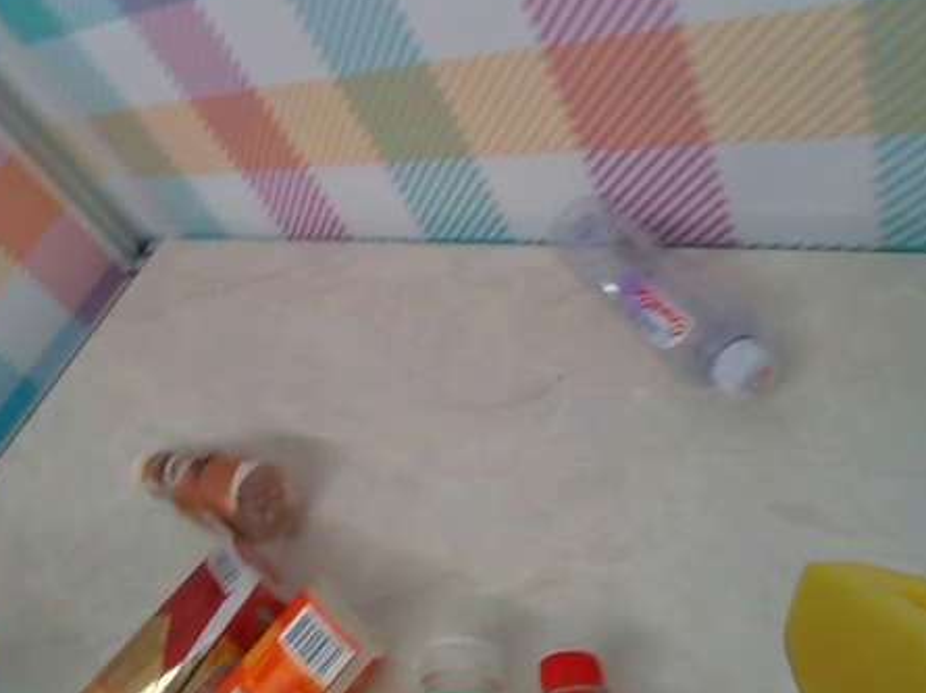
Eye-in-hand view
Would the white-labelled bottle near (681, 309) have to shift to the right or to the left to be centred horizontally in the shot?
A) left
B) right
A) left
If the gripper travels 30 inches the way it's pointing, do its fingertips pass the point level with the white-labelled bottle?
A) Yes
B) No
A) Yes
